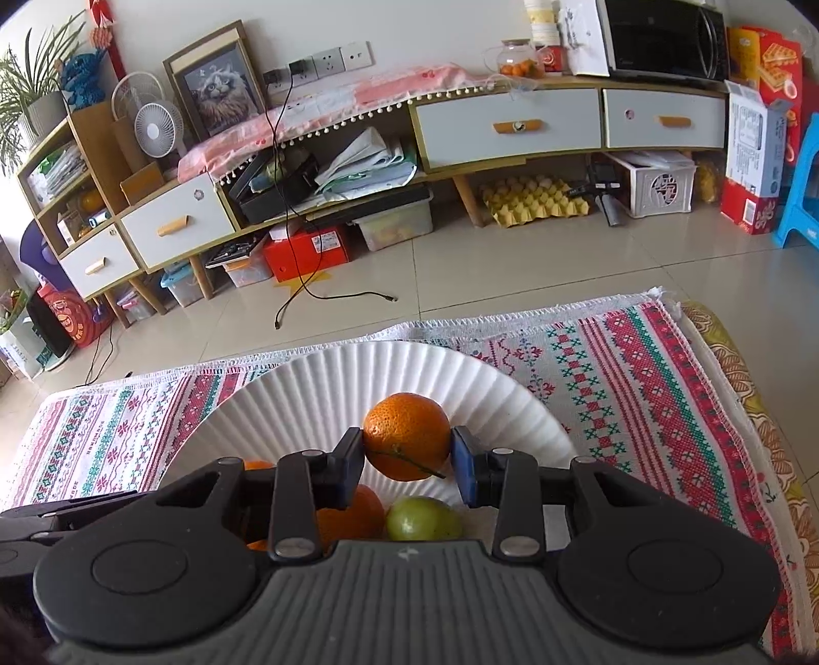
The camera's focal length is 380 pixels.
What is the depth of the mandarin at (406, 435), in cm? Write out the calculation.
Physical size ~ 3.3 cm
Endpoints: (406, 393), (406, 481)
Apparent size = 481 - 393 = 88 px
Distance from the camera = focal length * physical size / apparent size = 380 * 3.3 / 88 = 14.2 cm
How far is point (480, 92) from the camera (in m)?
0.73
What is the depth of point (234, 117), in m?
0.95
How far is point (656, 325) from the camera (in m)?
0.21
